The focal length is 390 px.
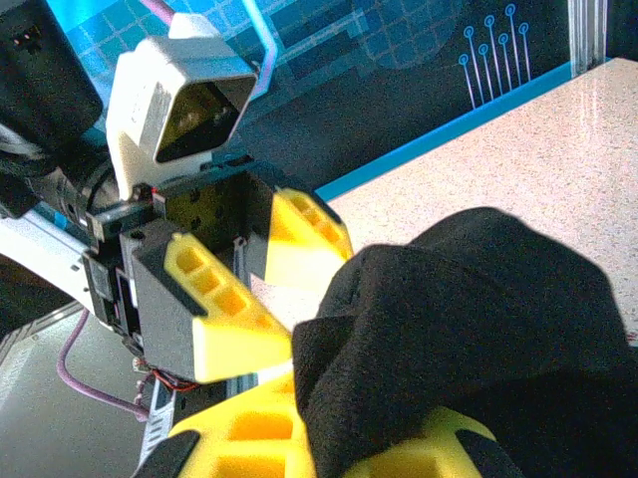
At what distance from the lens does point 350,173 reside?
0.752m

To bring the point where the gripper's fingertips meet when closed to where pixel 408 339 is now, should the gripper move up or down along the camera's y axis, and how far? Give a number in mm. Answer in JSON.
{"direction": "up", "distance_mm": 17}

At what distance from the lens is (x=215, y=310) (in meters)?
0.140

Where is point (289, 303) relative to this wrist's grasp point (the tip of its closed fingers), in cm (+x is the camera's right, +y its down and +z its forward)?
(-4.5, 5.0, 45.6)

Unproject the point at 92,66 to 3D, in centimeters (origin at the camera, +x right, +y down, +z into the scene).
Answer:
(-32.2, -25.0, 54.5)

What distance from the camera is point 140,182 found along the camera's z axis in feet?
0.587

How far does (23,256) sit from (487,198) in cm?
55.8

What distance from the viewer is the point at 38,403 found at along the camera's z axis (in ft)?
2.077

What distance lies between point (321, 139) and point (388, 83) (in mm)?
151

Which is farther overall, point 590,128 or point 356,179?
point 356,179

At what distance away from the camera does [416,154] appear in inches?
27.74

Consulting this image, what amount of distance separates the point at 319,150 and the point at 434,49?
0.849ft

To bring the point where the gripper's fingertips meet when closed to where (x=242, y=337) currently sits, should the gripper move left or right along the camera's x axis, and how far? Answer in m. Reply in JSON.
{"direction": "left", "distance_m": 0.029}

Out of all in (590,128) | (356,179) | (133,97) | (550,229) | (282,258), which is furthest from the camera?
(356,179)

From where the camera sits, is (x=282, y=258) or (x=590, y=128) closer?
(x=282, y=258)

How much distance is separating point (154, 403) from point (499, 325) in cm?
55.1

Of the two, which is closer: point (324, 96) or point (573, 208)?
point (573, 208)

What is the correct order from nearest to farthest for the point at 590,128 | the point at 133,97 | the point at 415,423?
the point at 415,423, the point at 133,97, the point at 590,128

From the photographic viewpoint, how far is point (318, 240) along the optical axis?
19.1 cm

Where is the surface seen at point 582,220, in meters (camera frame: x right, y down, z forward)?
(0.299, -0.026, 0.440)

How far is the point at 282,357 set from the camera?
0.147 metres

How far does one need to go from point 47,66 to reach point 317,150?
0.569 m

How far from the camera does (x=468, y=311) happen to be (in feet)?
0.252

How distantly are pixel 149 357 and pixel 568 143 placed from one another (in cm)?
59.3

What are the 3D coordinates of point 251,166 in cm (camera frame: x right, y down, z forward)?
(-3.6, -4.0, 20.7)

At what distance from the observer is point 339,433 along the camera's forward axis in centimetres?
6.1

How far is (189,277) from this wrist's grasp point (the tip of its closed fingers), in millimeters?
75
